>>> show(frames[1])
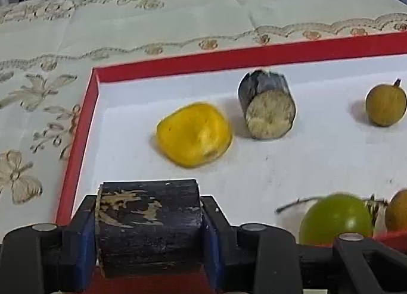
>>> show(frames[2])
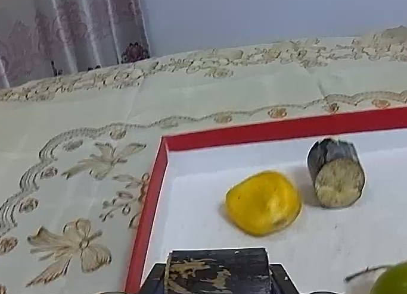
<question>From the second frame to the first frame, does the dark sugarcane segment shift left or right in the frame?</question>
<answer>left</answer>
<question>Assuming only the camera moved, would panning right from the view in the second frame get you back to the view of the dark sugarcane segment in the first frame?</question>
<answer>yes</answer>
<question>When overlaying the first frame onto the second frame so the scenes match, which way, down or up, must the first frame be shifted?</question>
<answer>down</answer>
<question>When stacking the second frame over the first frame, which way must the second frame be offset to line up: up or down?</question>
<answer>up</answer>
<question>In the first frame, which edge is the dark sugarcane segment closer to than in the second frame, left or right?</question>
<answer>left</answer>
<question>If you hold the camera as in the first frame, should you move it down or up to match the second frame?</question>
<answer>up</answer>
